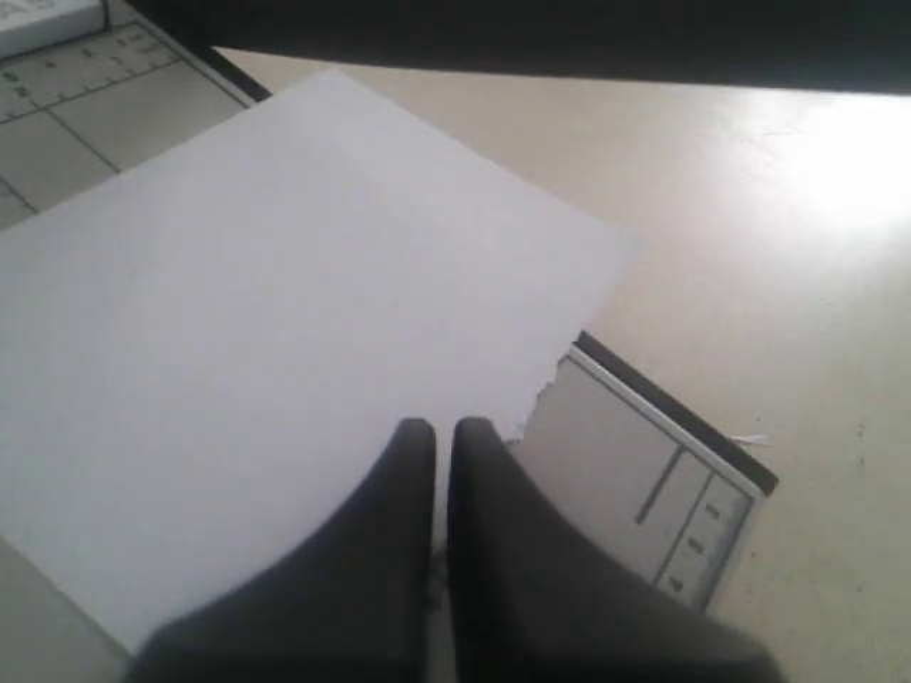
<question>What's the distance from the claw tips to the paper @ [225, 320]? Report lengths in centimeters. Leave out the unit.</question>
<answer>6.3</answer>
